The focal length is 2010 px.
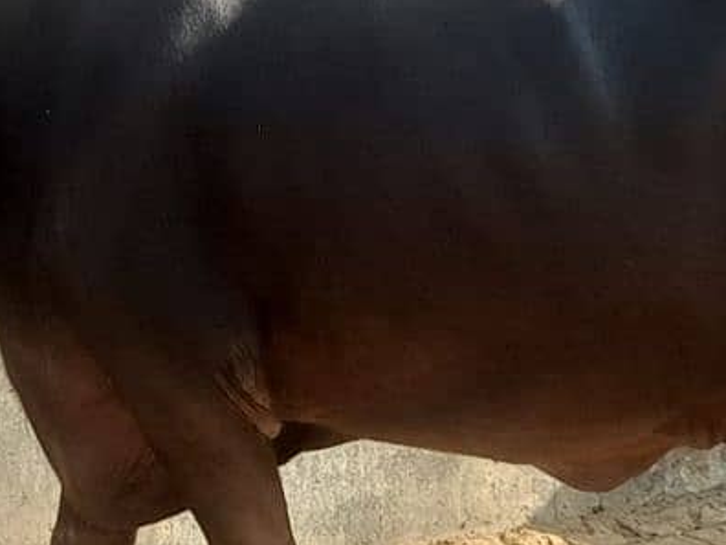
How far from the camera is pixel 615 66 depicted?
3.69 metres

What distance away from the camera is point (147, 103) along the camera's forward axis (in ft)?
12.1

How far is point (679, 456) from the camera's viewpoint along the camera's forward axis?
600 cm

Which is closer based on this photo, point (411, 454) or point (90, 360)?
point (90, 360)

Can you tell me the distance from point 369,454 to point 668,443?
160cm

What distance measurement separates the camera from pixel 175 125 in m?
3.68

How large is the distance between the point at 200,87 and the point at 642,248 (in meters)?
0.86

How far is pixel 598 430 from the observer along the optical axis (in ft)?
12.9

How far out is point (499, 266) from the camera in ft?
12.2

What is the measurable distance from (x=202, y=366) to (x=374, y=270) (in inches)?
14.5

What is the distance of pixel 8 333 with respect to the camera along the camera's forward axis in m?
3.93

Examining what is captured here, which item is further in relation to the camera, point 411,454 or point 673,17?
point 411,454

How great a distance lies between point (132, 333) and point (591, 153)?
90cm

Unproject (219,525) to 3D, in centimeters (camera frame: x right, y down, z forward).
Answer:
(-28, 49, 390)

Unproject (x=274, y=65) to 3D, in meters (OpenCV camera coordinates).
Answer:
(-0.16, -0.38, 3.71)

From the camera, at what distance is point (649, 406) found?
12.7 feet

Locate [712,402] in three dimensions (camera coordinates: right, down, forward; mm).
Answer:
(663, 248, 3876)

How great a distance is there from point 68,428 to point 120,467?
0.51 feet

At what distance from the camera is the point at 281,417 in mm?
3984

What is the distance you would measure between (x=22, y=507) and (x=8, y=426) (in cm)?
21
